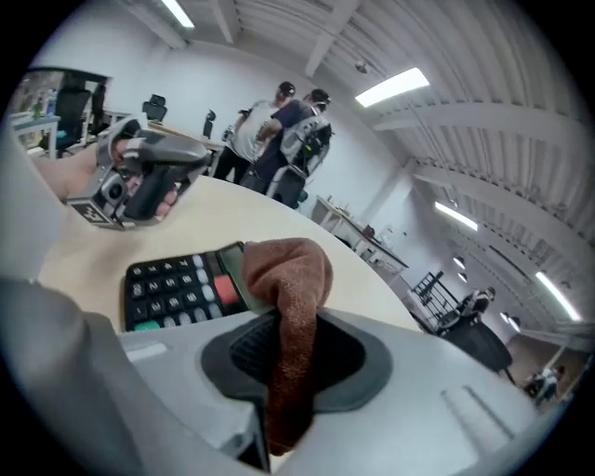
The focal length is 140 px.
I'd like the distance from the camera to pixel (400, 148).
Options: 4.50 meters | 1.60 meters | 2.69 meters
2.69 meters
Estimate the distance between the camera and the cloth near (290, 317).
Options: 0.08 meters | 0.36 meters | 0.17 meters | 0.74 meters
0.08 meters
Can you tell if pixel (293, 108) is more than 1.6 meters away from the camera?
Options: No | Yes
No
